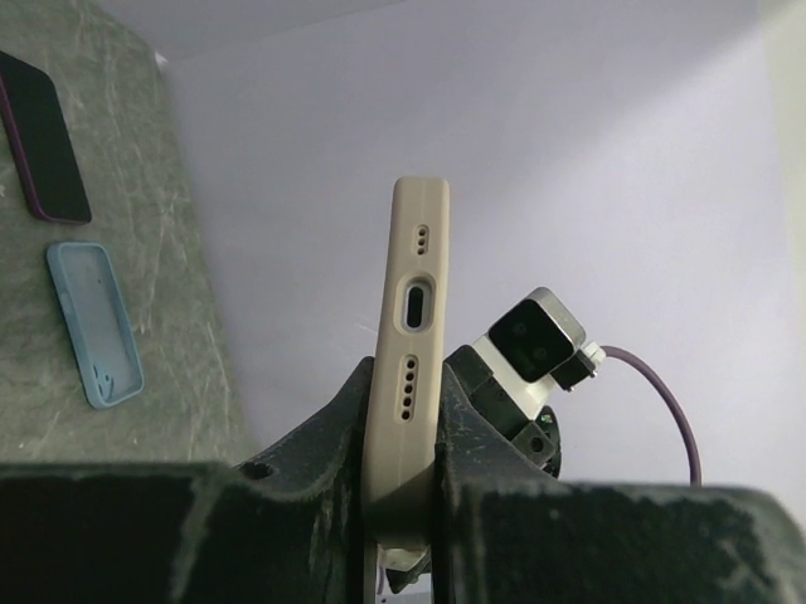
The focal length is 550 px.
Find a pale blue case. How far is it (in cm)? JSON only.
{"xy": [79, 264], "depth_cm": 50.2}
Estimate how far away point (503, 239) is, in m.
0.83
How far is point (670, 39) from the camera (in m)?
0.80
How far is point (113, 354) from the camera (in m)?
0.52
